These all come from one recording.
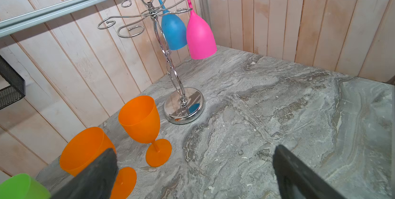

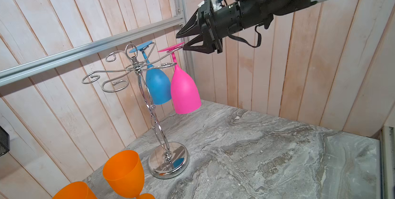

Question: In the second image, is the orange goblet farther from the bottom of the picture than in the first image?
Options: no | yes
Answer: no

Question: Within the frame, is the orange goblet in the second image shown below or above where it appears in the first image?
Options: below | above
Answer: below

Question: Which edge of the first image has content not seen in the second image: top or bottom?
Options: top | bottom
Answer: bottom

